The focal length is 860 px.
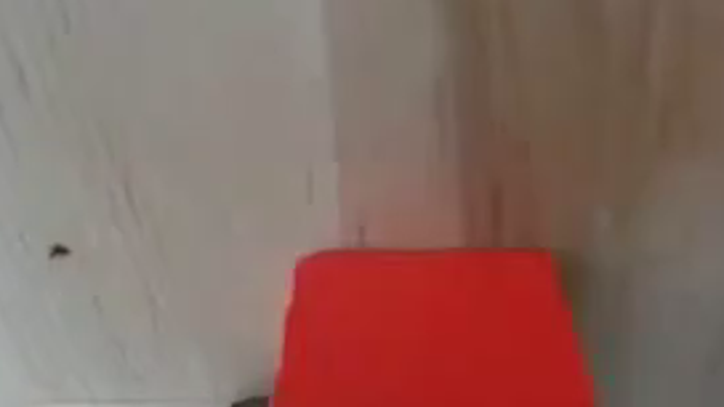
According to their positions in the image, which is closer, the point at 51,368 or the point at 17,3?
the point at 17,3

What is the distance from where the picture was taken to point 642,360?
0.352ft

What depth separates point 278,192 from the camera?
9.8 cm

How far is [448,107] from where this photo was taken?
93 mm

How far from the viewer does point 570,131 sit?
93 mm

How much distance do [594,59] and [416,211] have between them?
0.99 inches

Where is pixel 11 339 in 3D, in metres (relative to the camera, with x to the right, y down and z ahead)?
(-0.044, 0.017, 0.109)

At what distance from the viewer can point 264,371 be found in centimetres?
11.0

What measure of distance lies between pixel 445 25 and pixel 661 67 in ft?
0.075

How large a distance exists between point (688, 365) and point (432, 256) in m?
0.038

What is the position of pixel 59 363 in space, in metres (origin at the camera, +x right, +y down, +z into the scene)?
(-0.038, 0.021, 0.110)

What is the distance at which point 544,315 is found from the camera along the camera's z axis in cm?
8.8

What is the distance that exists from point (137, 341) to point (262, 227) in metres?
0.024

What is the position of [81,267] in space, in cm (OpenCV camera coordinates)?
(-3.3, 0.8, 10.3)

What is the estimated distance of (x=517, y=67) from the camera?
90 mm

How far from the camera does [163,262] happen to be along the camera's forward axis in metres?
0.103

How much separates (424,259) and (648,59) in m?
0.032

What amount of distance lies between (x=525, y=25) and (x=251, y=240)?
0.127 ft

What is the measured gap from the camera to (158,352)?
109mm
